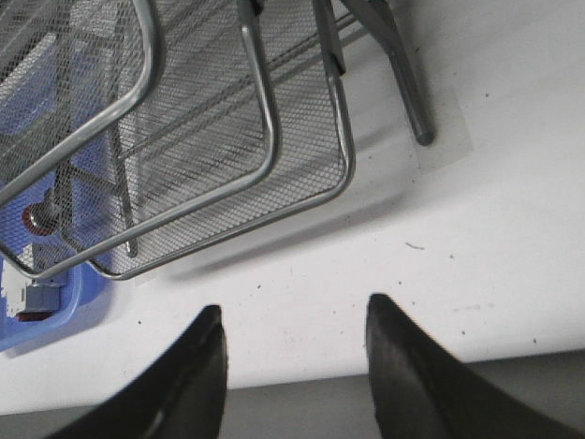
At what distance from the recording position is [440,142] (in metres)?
0.260

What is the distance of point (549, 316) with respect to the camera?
0.216m

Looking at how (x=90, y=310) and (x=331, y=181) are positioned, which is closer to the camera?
(x=331, y=181)

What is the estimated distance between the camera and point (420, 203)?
263 mm

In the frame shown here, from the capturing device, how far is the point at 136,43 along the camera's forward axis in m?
0.162

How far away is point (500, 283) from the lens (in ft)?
0.756

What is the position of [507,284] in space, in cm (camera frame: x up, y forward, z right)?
(-3.1, 22.8, 10.5)

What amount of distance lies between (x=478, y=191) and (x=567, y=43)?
8.3 cm

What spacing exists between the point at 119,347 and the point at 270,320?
18.5 centimetres

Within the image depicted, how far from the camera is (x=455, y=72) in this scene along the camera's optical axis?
26.1 centimetres

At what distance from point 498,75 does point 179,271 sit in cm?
27.8

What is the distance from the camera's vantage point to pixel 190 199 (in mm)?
235

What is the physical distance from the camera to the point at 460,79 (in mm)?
259

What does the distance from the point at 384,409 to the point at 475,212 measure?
0.169 m

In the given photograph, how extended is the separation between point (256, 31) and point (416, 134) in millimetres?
122

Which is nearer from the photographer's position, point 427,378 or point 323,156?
point 427,378

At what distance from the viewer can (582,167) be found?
8.50 inches

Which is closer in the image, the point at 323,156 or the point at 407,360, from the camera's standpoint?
the point at 407,360

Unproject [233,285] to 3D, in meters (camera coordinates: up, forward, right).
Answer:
(-0.050, 0.345, -0.044)

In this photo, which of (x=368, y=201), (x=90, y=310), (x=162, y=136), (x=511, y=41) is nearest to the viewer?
(x=511, y=41)

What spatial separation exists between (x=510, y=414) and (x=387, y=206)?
215 mm

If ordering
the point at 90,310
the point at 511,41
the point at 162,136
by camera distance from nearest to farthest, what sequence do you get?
1. the point at 511,41
2. the point at 162,136
3. the point at 90,310

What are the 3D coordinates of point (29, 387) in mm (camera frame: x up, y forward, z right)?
(-184, 513, -289)
